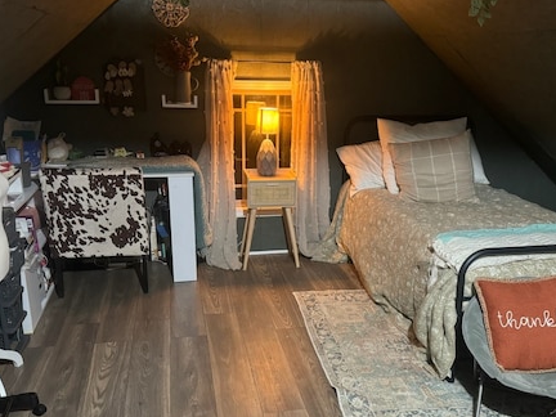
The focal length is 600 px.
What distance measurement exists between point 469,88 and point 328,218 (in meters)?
1.49

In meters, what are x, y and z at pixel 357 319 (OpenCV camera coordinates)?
(0.45, 0.64, 3.41)

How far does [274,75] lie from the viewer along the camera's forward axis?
4.44 meters

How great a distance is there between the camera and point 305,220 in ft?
14.7

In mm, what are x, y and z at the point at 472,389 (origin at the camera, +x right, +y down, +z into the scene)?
(889, 824, 2681)

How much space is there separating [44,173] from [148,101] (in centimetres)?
115

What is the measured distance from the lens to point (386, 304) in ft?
11.6

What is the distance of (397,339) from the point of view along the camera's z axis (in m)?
3.16

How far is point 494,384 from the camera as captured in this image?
2.66 meters

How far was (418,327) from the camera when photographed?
9.42ft

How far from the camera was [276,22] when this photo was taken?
439cm

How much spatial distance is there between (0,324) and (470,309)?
218 cm

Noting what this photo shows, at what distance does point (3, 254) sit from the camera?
2322 millimetres

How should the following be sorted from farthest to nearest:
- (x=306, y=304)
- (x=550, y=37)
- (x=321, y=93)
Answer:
(x=321, y=93) → (x=306, y=304) → (x=550, y=37)

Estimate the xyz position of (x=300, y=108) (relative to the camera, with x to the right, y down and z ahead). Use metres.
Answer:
(0.16, -0.71, 4.35)

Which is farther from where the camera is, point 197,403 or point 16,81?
point 16,81

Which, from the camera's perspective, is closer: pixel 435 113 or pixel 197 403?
pixel 197 403

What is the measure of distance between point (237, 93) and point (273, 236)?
3.60 ft

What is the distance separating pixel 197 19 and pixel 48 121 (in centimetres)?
126

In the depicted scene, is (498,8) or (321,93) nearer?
(498,8)

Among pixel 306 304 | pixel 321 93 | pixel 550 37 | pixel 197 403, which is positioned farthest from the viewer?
pixel 321 93

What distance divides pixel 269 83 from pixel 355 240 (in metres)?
1.32

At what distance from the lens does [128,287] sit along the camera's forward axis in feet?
12.9
